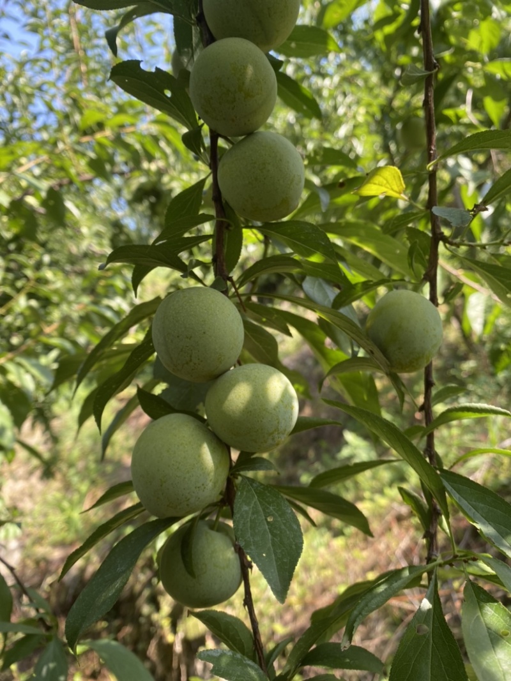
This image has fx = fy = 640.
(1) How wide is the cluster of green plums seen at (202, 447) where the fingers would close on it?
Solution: about 63 mm
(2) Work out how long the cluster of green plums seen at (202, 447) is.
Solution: about 143 mm
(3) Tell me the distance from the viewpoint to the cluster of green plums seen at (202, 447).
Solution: about 289 mm
